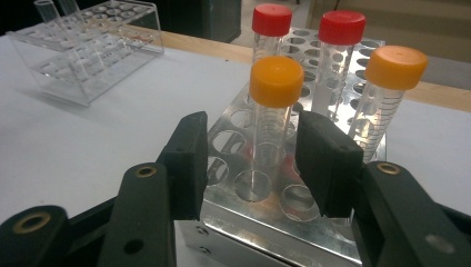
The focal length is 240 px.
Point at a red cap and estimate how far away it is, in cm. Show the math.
Pixel: (272, 15)
Edge pixels: (254, 18), (290, 22)
Span in the image = √((290 - 254)² + (22 - 18)²) = 36 px
Physical span ≈ 2.0 cm
Depth = focal length × physical span / span in the image = 240 × 2.0 / 36 = 13.3 cm
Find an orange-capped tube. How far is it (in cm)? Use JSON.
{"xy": [277, 73], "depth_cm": 9.1}
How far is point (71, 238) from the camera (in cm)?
6.1
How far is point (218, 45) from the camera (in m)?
0.463
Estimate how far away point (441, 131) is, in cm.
26.2
